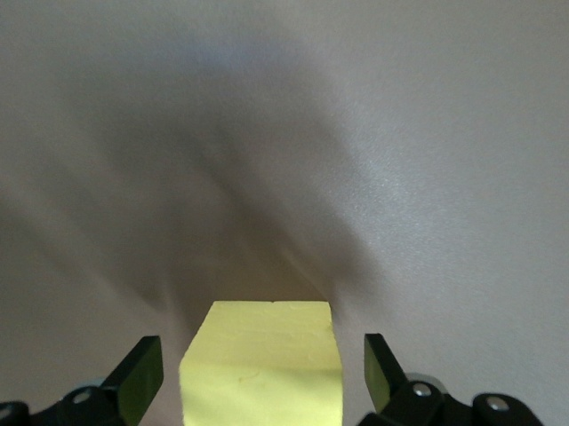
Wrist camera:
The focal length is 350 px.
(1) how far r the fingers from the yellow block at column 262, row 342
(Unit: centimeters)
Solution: The fingertips are 2.1 centimeters from the yellow block at column 262, row 342.
